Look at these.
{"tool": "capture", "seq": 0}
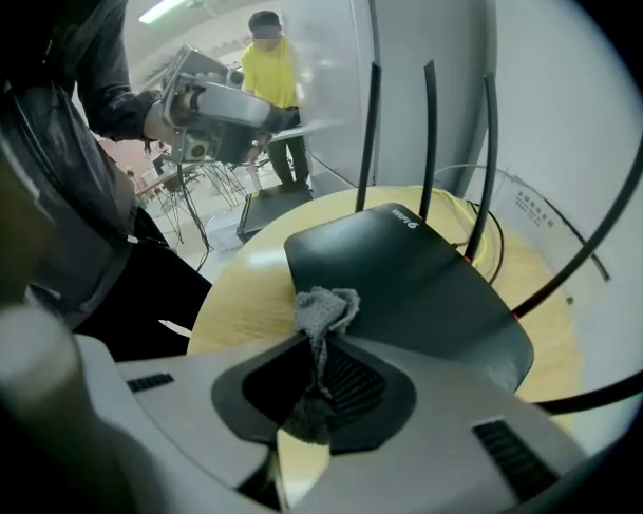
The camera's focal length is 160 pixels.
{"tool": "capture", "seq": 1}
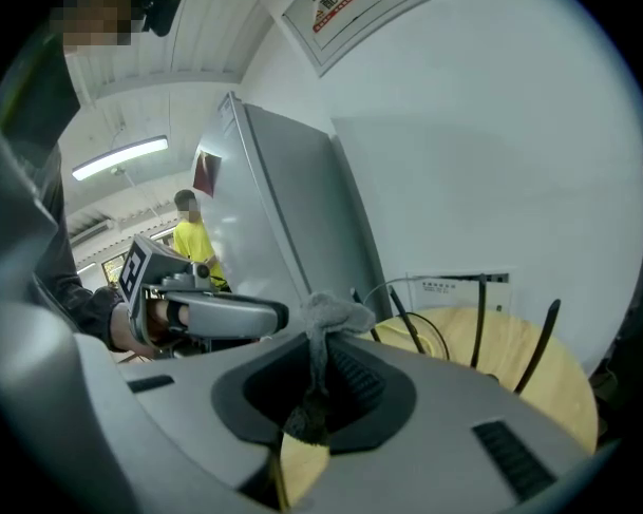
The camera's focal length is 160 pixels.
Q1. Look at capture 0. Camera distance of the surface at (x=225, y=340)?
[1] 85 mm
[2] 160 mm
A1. [2]

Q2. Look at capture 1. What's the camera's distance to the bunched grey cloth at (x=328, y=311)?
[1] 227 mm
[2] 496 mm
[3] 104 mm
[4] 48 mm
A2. [3]

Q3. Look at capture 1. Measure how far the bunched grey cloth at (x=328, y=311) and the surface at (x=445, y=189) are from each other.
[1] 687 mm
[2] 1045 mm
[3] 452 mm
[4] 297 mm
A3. [3]

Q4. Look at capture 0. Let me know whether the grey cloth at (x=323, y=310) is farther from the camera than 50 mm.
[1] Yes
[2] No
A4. [1]

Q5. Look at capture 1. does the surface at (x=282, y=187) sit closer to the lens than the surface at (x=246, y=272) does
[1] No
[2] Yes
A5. [2]

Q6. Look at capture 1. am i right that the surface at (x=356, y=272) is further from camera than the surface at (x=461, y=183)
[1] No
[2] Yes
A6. [2]

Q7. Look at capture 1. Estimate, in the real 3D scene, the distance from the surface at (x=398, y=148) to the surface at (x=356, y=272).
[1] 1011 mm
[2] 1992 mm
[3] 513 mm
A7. [3]

